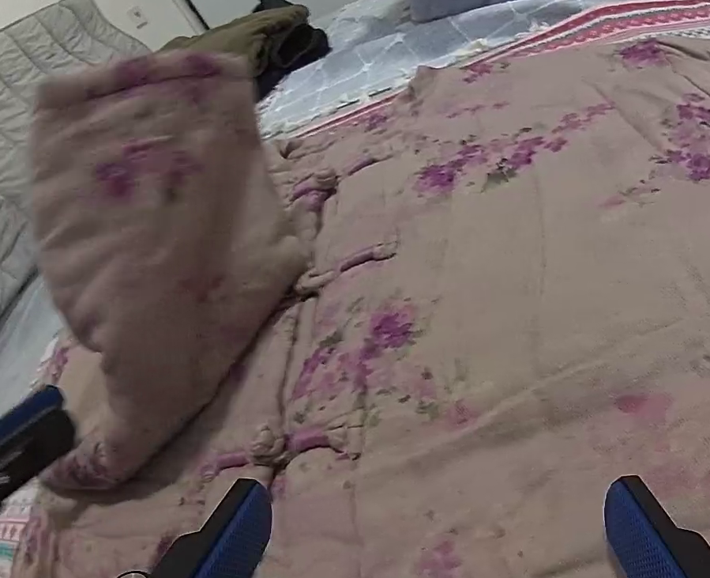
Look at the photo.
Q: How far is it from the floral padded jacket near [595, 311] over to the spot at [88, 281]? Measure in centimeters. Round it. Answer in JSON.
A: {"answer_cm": 22}
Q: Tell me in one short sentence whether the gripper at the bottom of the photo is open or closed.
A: The gripper is open, with its two fingers wide apart.
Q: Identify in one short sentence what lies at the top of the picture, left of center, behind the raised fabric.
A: It is a pile of dark olive-green and black fabric, probably folded clothes.
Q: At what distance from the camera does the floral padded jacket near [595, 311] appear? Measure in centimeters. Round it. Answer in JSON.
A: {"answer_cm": 16}
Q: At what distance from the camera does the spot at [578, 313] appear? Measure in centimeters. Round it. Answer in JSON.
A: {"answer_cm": 16}
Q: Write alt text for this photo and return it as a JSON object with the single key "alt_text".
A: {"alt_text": "A robot gripper's view of a pinkish-beige floral garment with knotted fastenings spread out on a bed, with one sleeve raised."}
